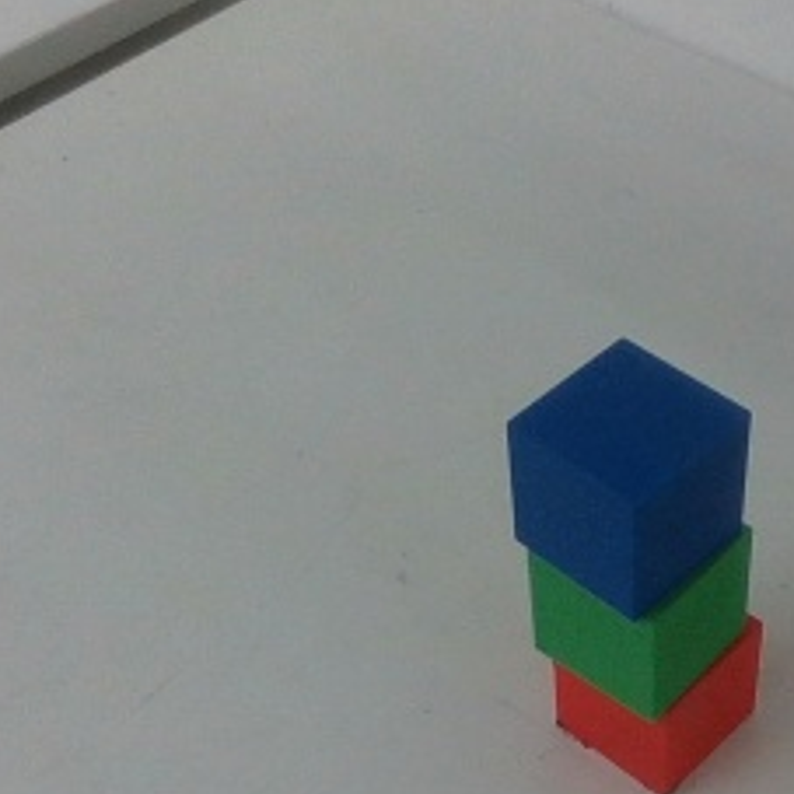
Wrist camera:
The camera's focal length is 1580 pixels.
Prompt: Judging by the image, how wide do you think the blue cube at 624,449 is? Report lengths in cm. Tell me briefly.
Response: The blue cube at 624,449 is approximately 7.1 cm in width.

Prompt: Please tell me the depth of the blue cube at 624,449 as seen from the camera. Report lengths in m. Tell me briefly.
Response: From where the picture was taken, the blue cube at 624,449 is about 0.439 m away.

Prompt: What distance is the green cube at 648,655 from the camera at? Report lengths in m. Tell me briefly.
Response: The green cube at 648,655 sits 0.475 m from the camera.

